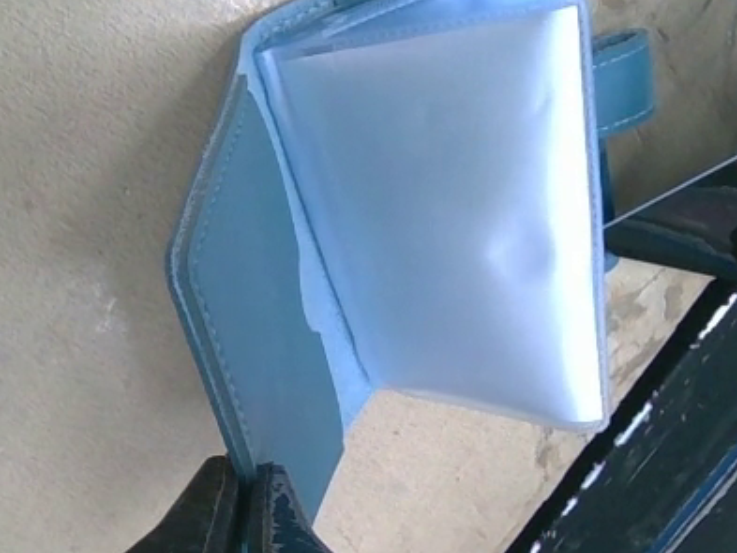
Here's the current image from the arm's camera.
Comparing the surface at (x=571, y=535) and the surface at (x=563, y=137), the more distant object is the surface at (x=571, y=535).
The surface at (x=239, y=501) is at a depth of 11.8 cm.
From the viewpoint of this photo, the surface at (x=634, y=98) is 20.9 cm away.
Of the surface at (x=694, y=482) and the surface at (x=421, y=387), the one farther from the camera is the surface at (x=694, y=482).
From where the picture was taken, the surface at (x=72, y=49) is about 15.5 cm away.
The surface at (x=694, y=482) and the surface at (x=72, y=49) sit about 27.0 cm from each other.
